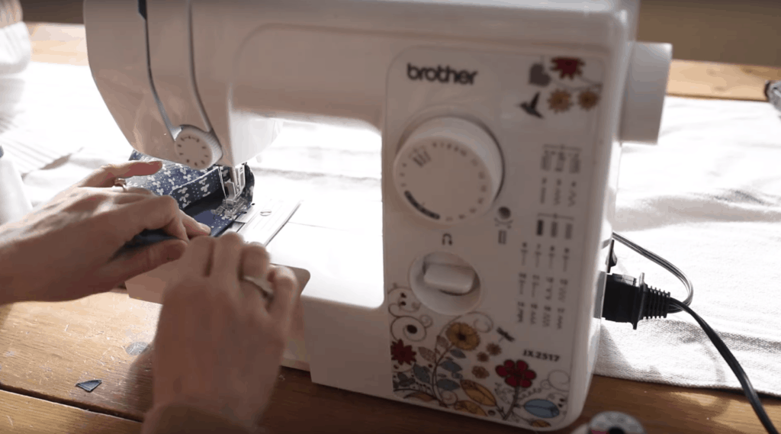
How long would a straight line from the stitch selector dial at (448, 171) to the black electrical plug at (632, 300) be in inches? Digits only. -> 7
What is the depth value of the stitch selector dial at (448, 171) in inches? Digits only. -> 18
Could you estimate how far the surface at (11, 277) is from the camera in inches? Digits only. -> 21
